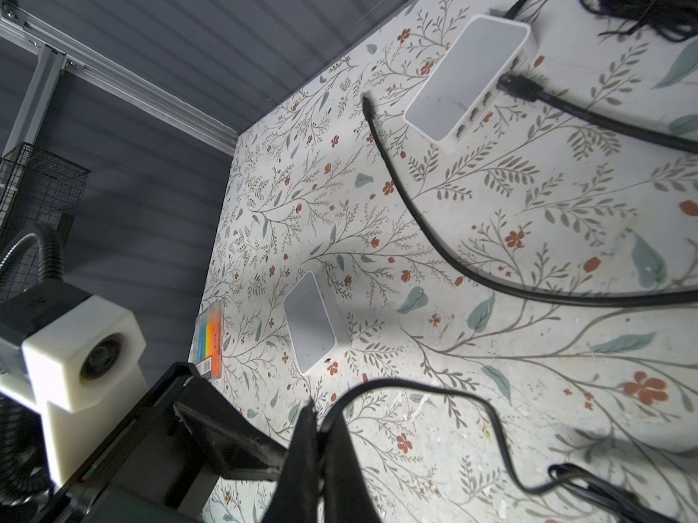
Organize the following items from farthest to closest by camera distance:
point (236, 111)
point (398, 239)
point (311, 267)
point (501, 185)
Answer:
point (236, 111)
point (311, 267)
point (398, 239)
point (501, 185)

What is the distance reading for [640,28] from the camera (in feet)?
0.70

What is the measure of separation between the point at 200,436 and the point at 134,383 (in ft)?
0.15

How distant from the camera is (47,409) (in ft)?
0.35

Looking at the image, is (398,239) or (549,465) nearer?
(549,465)

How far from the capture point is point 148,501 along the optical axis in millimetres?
122

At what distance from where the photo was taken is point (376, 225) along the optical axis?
33.7 centimetres

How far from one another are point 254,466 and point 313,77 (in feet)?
1.83

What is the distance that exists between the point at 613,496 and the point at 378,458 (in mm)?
162

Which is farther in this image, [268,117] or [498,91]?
[268,117]

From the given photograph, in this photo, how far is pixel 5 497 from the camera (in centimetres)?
12.8

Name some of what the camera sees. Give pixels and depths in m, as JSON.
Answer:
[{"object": "white switch", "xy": [470, 74], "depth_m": 0.268}]

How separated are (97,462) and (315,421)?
0.437ft

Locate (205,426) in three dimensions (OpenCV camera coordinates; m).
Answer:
(-0.079, 0.084, 0.155)

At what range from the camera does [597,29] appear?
22.9cm

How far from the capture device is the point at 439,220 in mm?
283

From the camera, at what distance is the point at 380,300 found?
0.31m

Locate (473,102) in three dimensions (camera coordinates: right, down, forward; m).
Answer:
(0.106, -0.129, 0.260)
